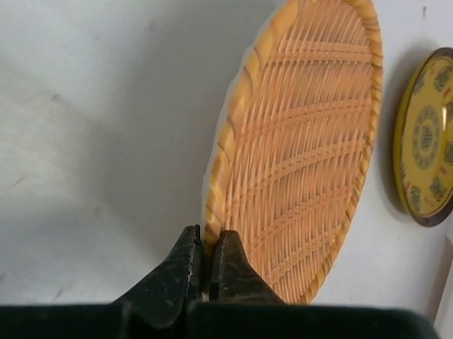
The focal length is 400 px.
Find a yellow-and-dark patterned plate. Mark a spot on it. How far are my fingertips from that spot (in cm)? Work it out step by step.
Where the fingertips would meet: at (213, 238), depth ~ 14.9 cm
Yellow-and-dark patterned plate: at (435, 123), depth ~ 35.9 cm
Ahead = object depth - fingertip depth = 35.9 - 14.9 = 21.0 cm
Right of the fingertips ~ 19.3 cm
Down from the fingertips ~ -8.1 cm
Total distance = sqrt(ahead**2 + right**2 + down**2) = sqrt(21.0**2 + 19.3**2 + (-8.1)**2) = 29.6 cm
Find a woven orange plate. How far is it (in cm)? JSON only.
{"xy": [298, 131], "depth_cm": 19.4}
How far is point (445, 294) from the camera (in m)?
0.390
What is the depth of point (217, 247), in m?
0.122
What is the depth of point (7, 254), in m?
0.145
